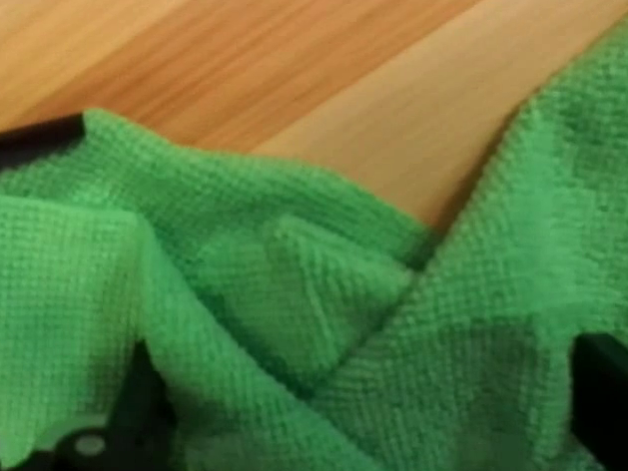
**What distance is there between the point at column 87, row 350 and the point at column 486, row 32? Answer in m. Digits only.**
0.110

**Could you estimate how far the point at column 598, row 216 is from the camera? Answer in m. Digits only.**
0.164

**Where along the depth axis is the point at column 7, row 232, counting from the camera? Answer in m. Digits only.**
0.148

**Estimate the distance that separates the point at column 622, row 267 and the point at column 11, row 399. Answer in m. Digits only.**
0.136

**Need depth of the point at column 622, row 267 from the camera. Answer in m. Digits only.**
0.165

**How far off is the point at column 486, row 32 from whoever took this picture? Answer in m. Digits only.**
0.164

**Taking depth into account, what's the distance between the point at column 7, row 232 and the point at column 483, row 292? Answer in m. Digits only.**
0.100

